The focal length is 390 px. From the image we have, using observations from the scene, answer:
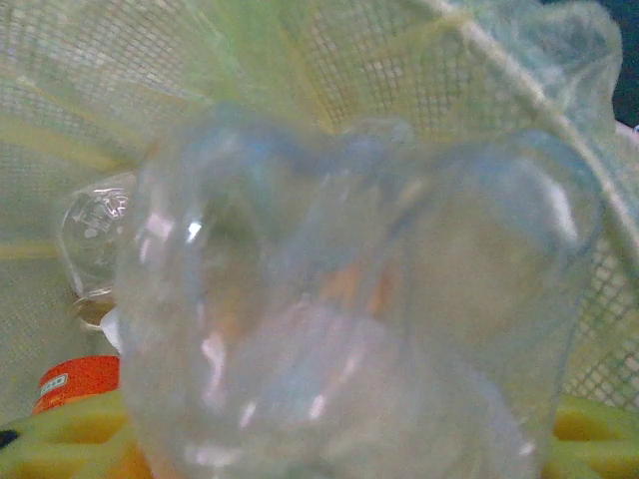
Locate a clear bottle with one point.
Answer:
(349, 300)

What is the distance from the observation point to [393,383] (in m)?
0.056

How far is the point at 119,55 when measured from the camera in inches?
5.15

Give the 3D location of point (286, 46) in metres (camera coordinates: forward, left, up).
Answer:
(0.121, 0.011, 0.061)

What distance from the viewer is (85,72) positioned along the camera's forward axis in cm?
13.4

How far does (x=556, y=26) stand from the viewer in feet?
0.286

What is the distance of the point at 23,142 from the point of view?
14.7 cm

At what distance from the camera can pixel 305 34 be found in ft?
0.373

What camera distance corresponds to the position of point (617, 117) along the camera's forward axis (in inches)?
16.69

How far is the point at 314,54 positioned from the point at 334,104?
0.021m

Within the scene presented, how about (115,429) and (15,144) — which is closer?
(115,429)

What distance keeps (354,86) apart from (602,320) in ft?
0.310

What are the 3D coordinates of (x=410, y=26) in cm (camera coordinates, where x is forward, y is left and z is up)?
(9.7, -2.2, 5.4)

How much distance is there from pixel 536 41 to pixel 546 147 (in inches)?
0.94

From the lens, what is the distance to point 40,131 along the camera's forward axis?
14.7 cm

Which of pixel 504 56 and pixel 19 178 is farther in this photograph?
pixel 19 178

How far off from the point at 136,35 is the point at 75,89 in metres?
0.035

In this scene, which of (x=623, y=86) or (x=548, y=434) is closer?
(x=548, y=434)
